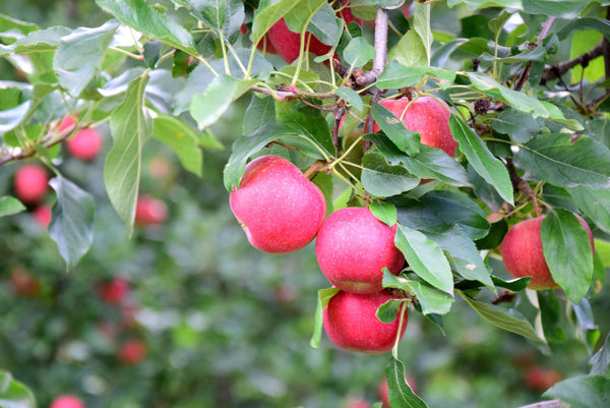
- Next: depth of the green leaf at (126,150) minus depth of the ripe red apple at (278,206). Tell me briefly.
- Roughly 14.2 centimetres farther from the camera.
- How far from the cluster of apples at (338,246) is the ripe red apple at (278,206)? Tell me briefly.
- roughly 5.3 centimetres
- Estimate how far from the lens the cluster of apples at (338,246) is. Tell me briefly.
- It's about 71.9 centimetres away.
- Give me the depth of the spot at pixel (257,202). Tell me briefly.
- Roughly 72.9 centimetres from the viewpoint.
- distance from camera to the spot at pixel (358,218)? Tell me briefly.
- I'd estimate 72.1 centimetres.
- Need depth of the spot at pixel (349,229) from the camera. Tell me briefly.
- I'd estimate 71.8 centimetres.
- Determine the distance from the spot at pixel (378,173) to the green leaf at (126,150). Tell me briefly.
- I'd say 26.0 centimetres.
